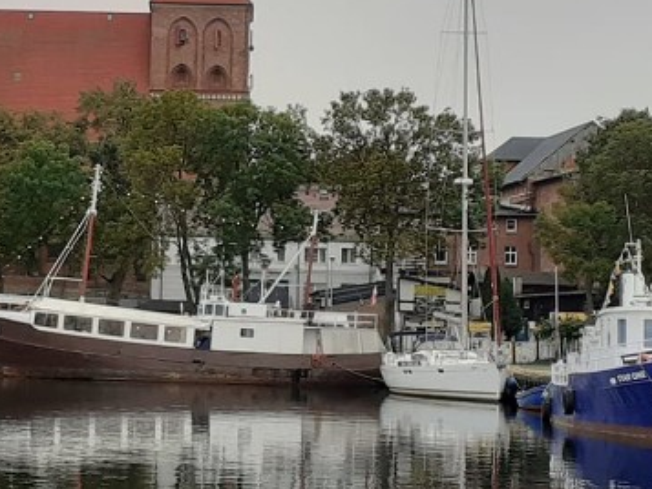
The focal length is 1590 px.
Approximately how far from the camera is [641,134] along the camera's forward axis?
80.7 m

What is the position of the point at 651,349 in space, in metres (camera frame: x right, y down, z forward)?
(9.03, 2.94, 45.71)

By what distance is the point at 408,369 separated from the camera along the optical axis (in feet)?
207

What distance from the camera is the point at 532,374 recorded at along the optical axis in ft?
216

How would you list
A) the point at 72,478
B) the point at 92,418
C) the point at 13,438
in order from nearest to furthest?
the point at 72,478
the point at 13,438
the point at 92,418

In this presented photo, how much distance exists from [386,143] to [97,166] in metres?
14.5

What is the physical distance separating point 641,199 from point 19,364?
32.1 m

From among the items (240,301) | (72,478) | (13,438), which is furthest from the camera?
(240,301)

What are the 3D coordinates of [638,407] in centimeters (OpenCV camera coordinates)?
(852, 449, 4491)

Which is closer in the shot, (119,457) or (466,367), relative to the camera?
(119,457)

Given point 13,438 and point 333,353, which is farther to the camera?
point 333,353

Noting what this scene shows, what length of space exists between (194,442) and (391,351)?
34.2 meters

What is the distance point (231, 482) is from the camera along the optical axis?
3149 centimetres

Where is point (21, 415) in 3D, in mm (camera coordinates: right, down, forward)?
(-9345, 5258, 48210)

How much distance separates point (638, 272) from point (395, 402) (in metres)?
15.7

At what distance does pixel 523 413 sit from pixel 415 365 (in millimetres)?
6863

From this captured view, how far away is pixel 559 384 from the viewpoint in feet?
172

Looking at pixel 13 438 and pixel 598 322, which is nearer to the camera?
pixel 13 438

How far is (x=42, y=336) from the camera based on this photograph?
66.4m

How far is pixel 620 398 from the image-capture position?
150ft

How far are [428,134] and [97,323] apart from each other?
2140cm

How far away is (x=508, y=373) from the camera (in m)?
63.0

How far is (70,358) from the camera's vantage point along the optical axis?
6700 cm
